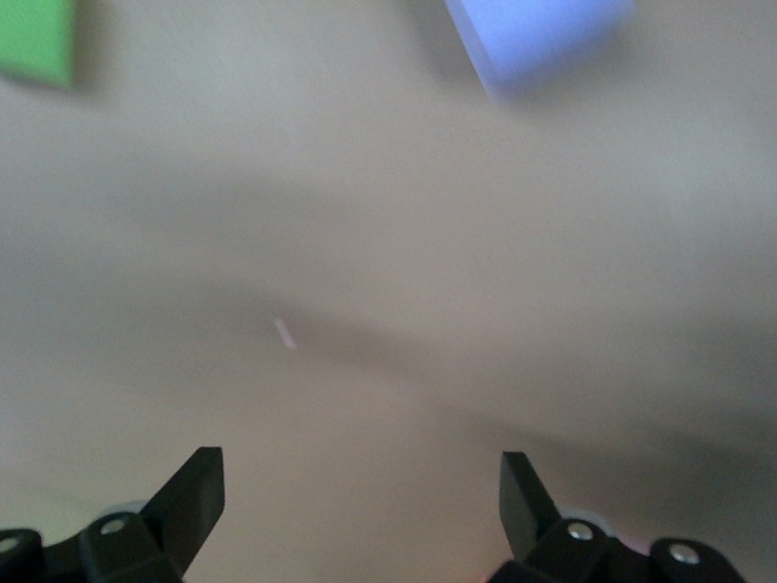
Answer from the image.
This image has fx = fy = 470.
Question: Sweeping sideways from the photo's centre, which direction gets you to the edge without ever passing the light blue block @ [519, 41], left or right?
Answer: Left

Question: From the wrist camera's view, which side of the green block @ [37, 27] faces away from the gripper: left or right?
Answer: Left

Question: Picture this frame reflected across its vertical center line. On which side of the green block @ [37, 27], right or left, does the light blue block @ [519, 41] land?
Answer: Left

